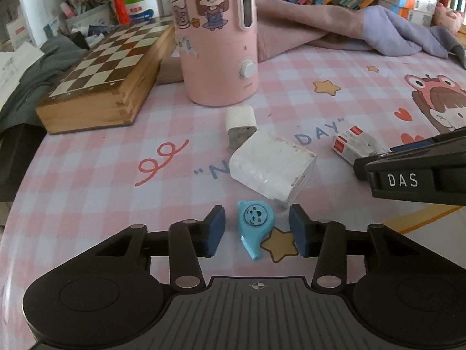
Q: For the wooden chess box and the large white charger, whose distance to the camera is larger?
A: The wooden chess box
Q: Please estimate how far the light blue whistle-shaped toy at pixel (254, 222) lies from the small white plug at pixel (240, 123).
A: 3.3 in
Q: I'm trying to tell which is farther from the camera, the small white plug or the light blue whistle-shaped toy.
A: The small white plug
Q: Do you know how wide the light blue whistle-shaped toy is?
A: 0.9 in
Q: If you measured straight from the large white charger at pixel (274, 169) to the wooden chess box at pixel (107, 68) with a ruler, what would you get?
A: 9.5 in
